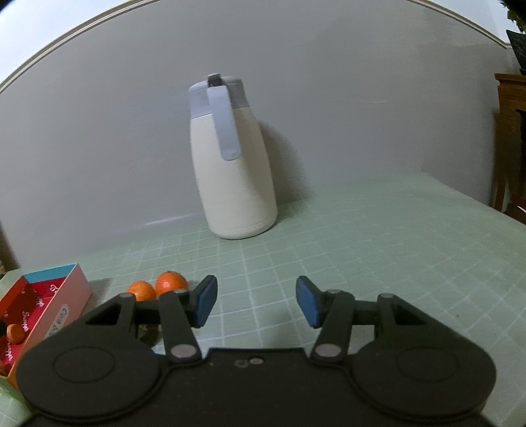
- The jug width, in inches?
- 4.7 inches
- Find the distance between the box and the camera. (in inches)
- 10.3 inches
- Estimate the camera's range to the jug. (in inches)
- 12.1 inches
